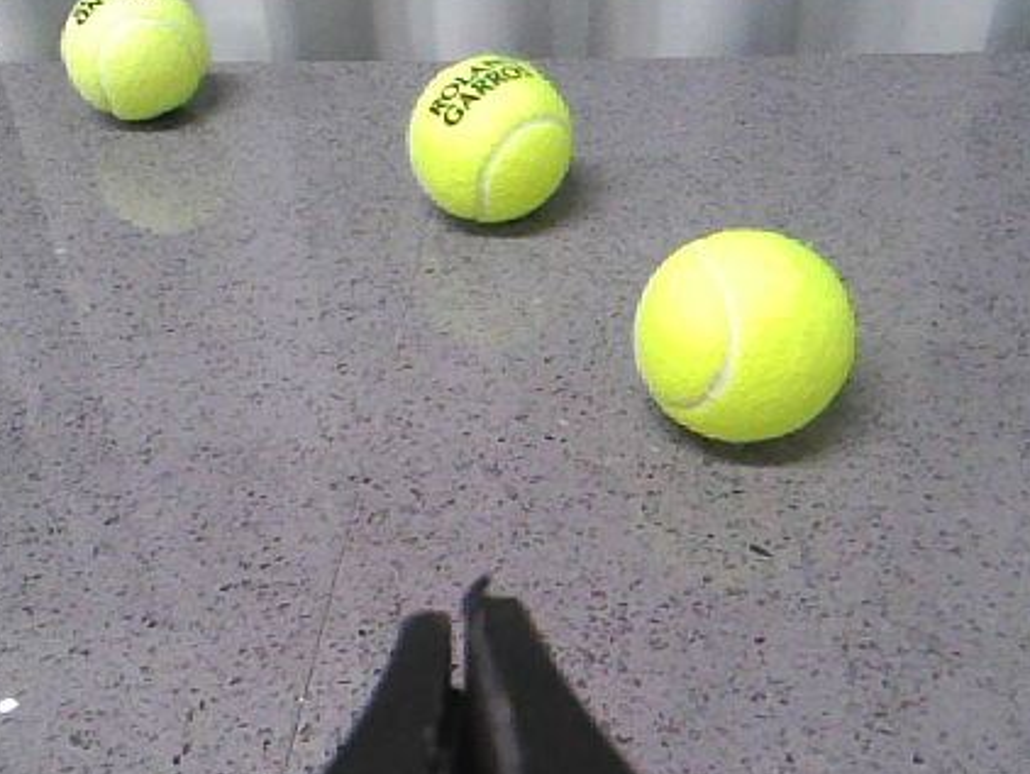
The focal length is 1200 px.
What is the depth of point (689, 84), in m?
0.610
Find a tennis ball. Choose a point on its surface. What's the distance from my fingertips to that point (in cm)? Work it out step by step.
Where the fingertips would meet: pixel (474, 697), depth ~ 11.7 cm
Tennis ball: pixel (748, 328), depth ~ 34.9 cm
Forward = object depth - fingertip depth = 34.9 - 11.7 = 23.2 cm
Right of the fingertips ~ 8.5 cm
Down from the fingertips ~ -4.3 cm
Distance = sqrt(forward**2 + right**2 + down**2) = sqrt(23.2**2 + 8.5**2 + (-4.3)**2) = 25.1 cm
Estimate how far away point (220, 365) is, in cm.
43.7
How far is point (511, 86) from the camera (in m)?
0.473
